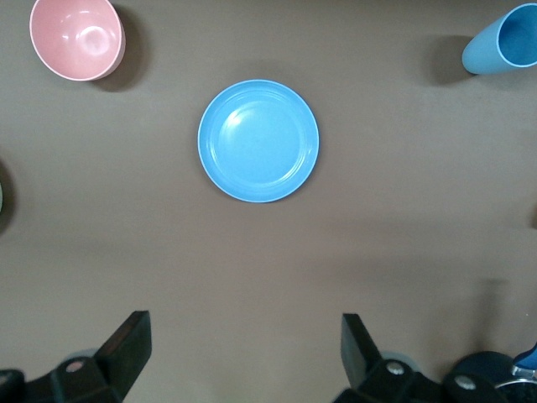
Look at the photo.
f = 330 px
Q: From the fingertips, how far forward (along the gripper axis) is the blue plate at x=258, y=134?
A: 40 cm forward.
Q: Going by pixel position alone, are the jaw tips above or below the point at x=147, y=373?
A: Above.
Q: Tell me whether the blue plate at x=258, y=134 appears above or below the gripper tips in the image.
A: Above.
